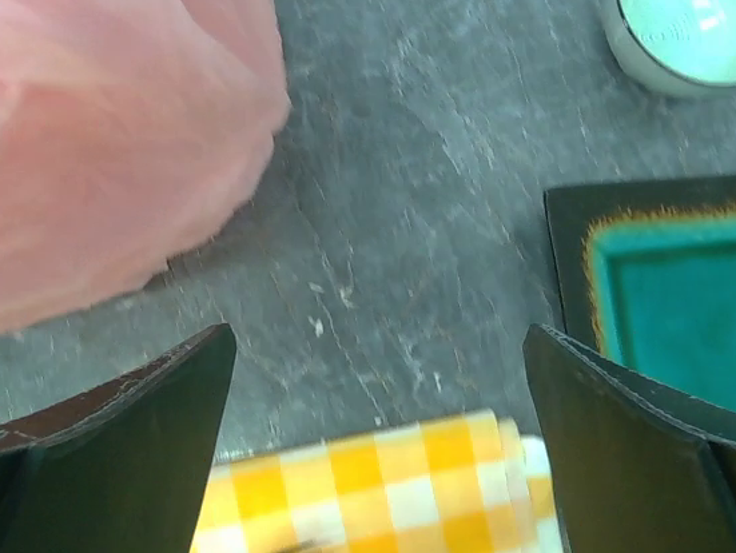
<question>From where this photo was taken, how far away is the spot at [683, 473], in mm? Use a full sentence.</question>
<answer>In camera coordinates, the spot at [683, 473] has a depth of 72 mm.</answer>
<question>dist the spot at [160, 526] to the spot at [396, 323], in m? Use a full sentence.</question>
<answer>The distance from the spot at [160, 526] to the spot at [396, 323] is 0.213 m.</answer>
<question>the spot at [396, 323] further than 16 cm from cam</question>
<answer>Yes.</answer>
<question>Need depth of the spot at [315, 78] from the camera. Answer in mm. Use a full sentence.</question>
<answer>In this image, the depth of the spot at [315, 78] is roughly 328 mm.</answer>
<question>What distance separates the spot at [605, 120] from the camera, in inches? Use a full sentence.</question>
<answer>The camera is separated from the spot at [605, 120] by 13.3 in.</answer>
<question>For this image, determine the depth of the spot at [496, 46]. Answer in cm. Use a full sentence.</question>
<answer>From the viewpoint of this photo, the spot at [496, 46] is 34.1 cm away.</answer>
